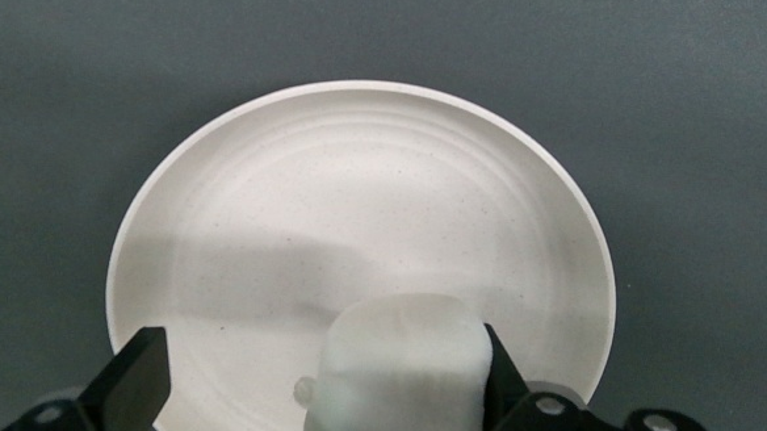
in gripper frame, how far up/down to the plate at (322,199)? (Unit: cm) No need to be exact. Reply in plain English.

The gripper's vertical error to the plate at (322,199), expressed in its own frame, is 4 cm up.

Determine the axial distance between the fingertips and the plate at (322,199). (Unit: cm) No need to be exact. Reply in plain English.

Counting only the direction the gripper points, the plate at (322,199) is ahead of the jaw tips by 5 cm.

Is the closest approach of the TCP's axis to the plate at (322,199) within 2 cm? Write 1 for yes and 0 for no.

0

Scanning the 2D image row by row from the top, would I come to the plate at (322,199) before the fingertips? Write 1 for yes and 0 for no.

1.

